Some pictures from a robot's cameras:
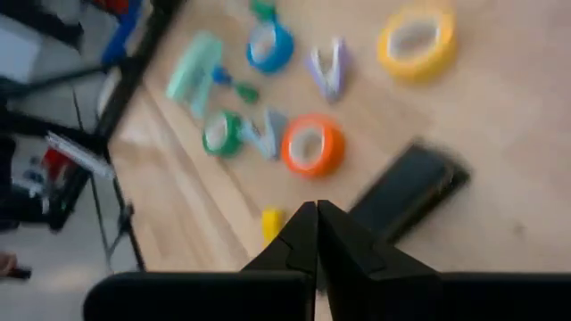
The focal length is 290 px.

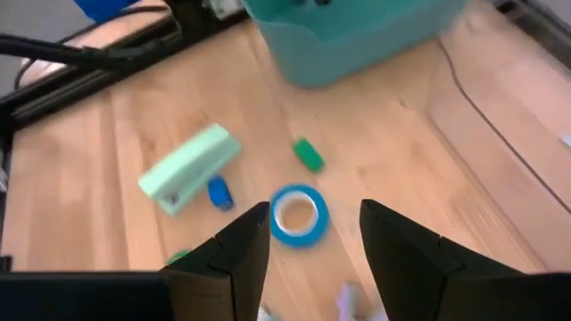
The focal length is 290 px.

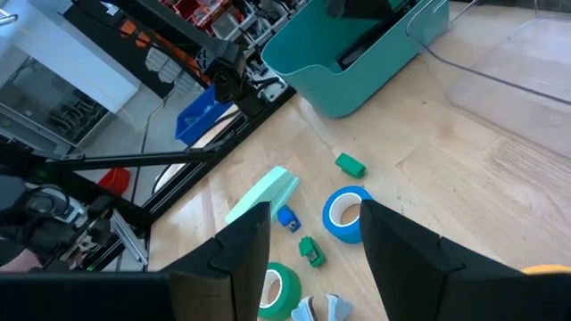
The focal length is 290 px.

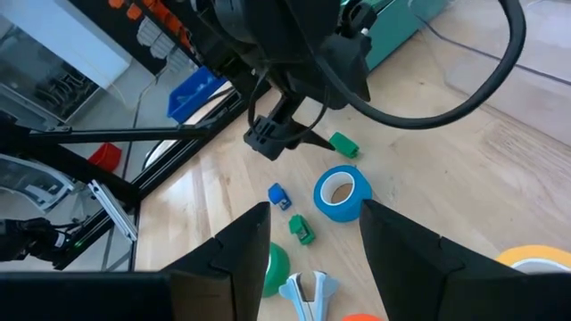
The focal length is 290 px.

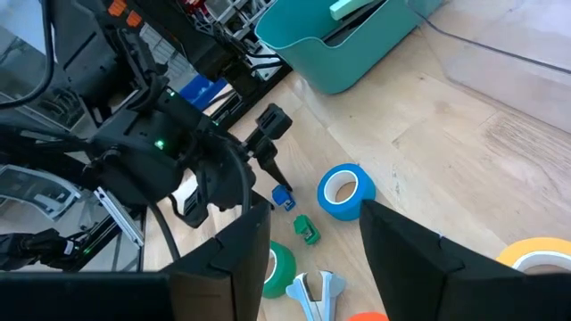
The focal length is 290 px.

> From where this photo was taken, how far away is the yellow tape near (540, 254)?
19.5 cm
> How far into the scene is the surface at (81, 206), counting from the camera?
309.8 cm
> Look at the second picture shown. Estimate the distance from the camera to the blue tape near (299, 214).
30.7 cm
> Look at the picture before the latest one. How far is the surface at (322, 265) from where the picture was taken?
31.3 cm
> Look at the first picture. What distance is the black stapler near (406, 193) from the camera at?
19.3 cm
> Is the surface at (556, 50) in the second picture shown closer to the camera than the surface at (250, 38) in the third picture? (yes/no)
Yes
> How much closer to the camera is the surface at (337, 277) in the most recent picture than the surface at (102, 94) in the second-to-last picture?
449.4 cm
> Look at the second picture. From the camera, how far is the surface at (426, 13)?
31.8 cm
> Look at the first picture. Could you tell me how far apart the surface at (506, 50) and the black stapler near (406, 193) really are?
14.2 cm
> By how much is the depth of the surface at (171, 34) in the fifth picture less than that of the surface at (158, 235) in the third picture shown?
14.0 cm
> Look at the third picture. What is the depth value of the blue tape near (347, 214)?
34.7 cm
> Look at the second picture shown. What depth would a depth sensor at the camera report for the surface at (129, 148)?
40.7 cm
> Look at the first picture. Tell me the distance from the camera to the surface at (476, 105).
22.5 cm
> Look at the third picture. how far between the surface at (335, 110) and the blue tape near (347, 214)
17.4 cm
